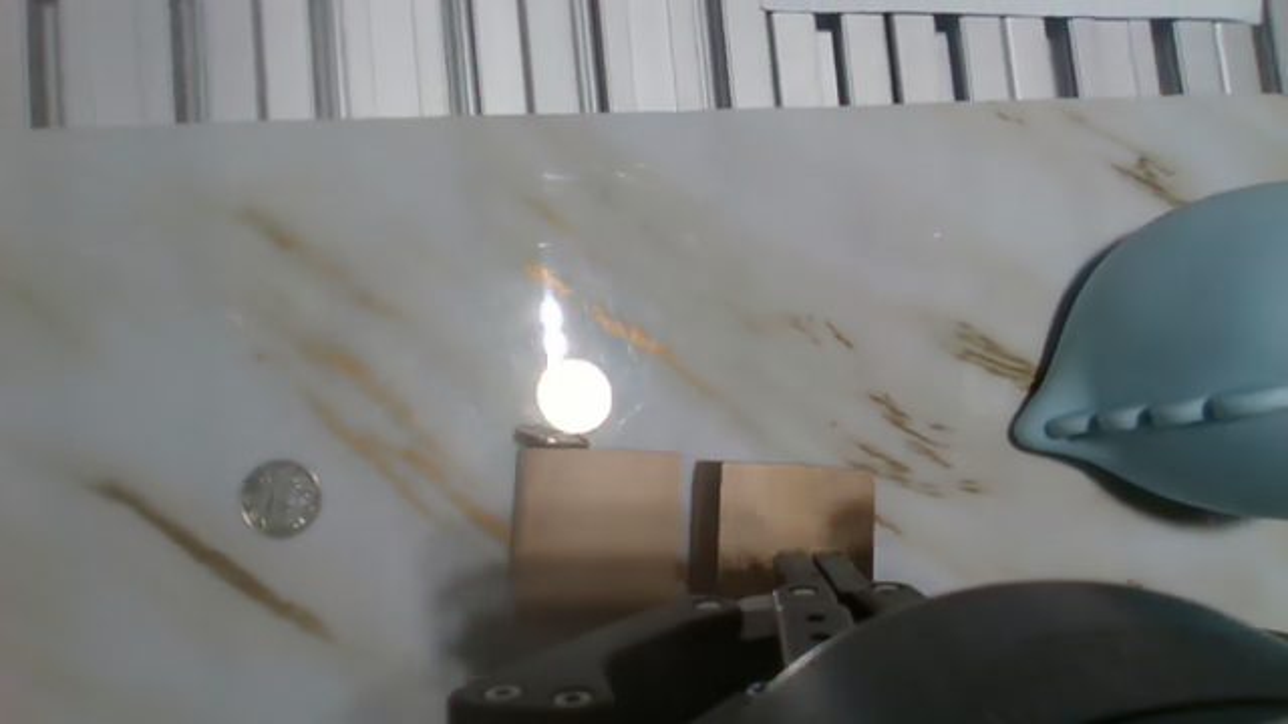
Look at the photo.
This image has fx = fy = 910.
The real width of the small grey coin near (278, 489) is roughly 24 millimeters.
From the viewpoint of this photo, the small grey coin near (278, 489) is 297 millimeters away.
